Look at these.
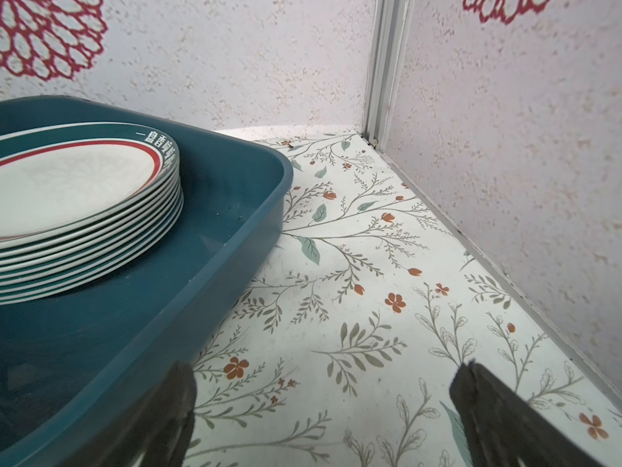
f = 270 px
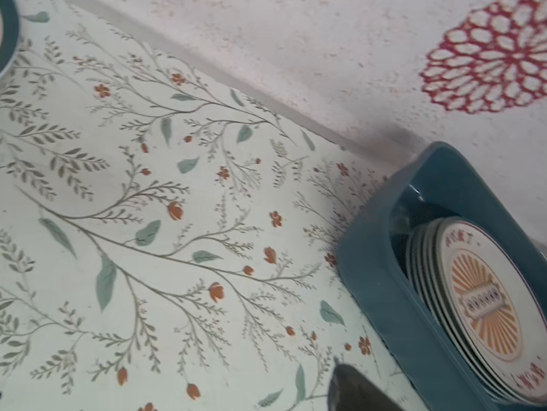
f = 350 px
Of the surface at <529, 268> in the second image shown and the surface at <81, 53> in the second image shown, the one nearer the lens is the surface at <81, 53> in the second image shown.
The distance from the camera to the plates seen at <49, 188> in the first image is 24.7 cm.
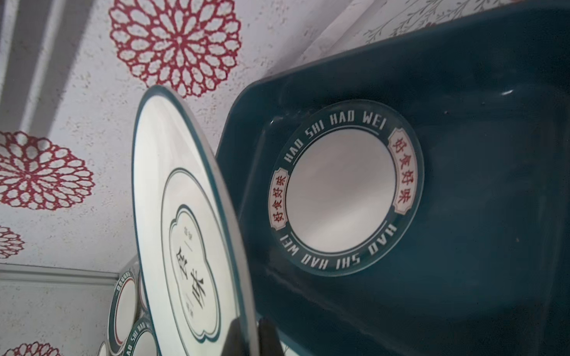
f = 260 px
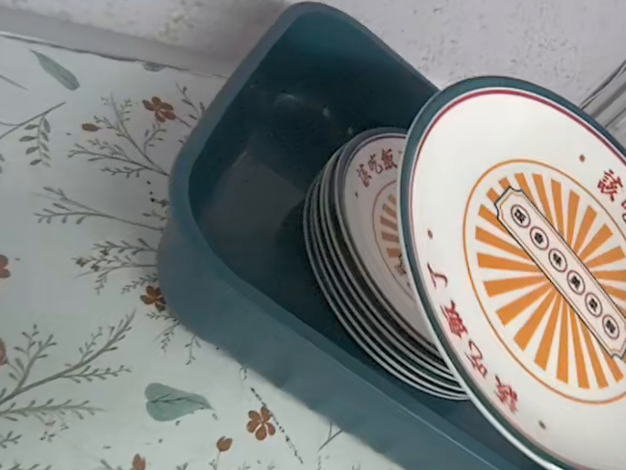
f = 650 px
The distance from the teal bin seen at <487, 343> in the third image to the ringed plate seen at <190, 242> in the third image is 21.1 cm.
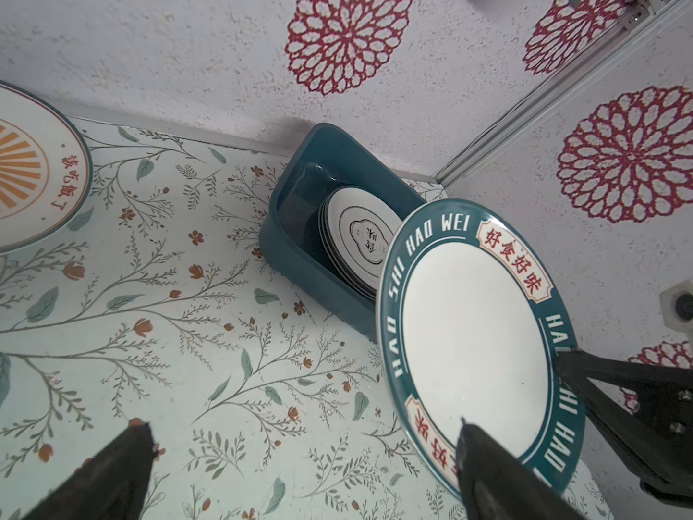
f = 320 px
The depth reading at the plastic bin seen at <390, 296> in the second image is 36.8 cm.
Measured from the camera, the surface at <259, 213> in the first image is 18.5 cm away.
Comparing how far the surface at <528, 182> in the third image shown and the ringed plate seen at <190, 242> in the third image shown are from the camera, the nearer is the ringed plate seen at <190, 242> in the third image shown.
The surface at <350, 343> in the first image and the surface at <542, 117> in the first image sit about 26.2 cm from each other.
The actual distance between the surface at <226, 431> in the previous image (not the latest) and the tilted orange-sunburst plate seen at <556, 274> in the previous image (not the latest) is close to 17.6 cm.
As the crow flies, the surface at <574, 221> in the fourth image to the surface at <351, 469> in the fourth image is 17.2 cm.
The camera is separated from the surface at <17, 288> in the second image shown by 20.4 cm.
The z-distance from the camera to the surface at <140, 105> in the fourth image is 41.7 cm.
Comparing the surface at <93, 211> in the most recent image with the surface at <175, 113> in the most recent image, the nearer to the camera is the surface at <93, 211> in the most recent image.
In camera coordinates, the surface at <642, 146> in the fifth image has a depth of 61.8 cm.
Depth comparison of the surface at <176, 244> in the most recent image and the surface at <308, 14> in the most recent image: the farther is the surface at <308, 14> in the most recent image.
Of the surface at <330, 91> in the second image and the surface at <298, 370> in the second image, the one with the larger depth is the surface at <330, 91> in the second image.
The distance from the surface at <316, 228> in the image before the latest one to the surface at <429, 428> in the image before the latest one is 13.2 cm.
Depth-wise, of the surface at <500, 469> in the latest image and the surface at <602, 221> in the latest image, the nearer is the surface at <500, 469> in the latest image.
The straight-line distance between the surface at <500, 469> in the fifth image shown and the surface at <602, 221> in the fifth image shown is 72.6 cm.
